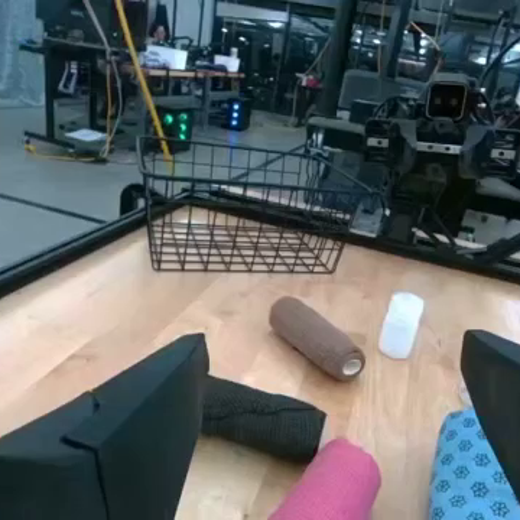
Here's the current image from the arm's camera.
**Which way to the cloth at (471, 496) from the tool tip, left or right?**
Right

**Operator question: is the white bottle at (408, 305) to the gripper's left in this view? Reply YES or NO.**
NO

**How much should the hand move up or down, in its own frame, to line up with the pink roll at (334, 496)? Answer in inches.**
Down 5.9 inches

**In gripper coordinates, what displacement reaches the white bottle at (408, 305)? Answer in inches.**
Right 3.9 inches, down 5.3 inches and forward 12.5 inches

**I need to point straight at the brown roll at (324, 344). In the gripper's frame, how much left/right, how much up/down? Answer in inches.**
Right 0.6 inches and down 5.9 inches

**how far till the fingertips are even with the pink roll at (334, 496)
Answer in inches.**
3.9 inches

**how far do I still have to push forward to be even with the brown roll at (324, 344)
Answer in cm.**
26.5 centimetres

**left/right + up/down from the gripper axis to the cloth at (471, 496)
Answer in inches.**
Right 3.7 inches and down 6.6 inches

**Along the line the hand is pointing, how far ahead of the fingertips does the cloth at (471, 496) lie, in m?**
0.116 metres

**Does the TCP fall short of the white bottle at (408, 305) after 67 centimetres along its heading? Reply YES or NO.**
NO

